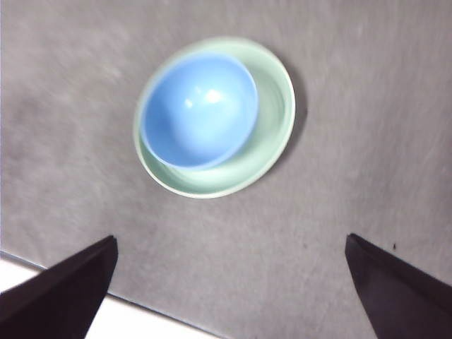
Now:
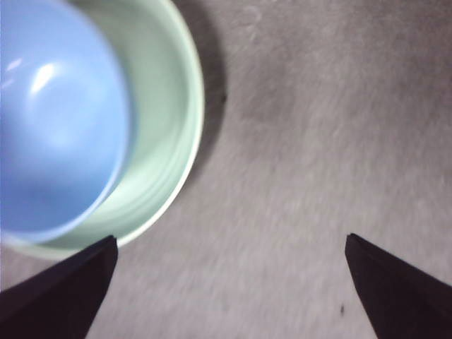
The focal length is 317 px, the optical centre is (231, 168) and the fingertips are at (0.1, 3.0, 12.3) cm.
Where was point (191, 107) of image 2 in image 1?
[286, 115]
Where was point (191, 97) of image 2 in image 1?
[287, 109]
